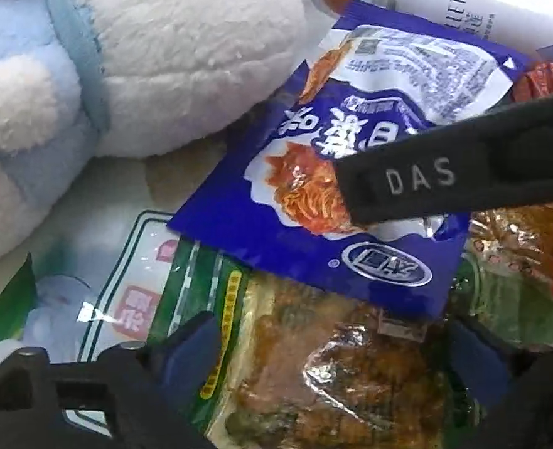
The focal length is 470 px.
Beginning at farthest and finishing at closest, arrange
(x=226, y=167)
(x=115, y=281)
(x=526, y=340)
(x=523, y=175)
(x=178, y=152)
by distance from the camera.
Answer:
(x=178, y=152) > (x=226, y=167) > (x=115, y=281) > (x=526, y=340) > (x=523, y=175)

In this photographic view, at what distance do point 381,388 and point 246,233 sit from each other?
0.073 metres

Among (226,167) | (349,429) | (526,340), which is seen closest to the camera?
(349,429)

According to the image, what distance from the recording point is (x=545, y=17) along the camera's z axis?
0.222 m

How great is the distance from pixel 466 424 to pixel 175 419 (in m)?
0.105

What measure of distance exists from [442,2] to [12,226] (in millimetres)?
245

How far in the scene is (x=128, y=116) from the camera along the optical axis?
0.167 metres

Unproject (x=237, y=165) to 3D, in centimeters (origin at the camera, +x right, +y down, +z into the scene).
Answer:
(-1.6, -2.4, 19.6)

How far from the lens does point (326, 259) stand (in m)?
0.160

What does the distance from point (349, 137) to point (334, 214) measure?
1.57 inches

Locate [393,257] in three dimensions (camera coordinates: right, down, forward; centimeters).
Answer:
(3.9, 1.1, 15.5)

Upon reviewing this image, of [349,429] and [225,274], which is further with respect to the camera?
[225,274]

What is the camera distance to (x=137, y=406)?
7.8 cm

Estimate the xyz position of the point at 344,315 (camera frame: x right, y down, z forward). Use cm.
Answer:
(2.2, 3.0, 15.2)

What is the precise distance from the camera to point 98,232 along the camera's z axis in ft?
0.625

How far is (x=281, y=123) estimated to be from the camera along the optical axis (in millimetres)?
206

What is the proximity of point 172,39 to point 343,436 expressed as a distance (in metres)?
0.143

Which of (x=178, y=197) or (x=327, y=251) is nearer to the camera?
(x=327, y=251)

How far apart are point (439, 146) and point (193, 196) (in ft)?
0.375

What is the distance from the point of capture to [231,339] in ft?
0.503

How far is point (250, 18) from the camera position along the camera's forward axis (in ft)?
0.540

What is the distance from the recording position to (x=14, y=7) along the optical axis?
0.143 meters

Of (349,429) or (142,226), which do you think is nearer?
(349,429)
